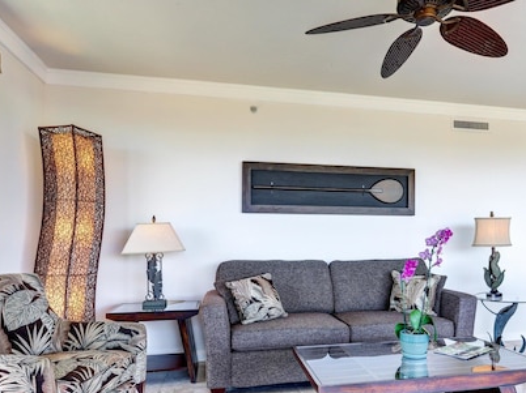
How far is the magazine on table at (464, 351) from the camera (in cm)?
222.9
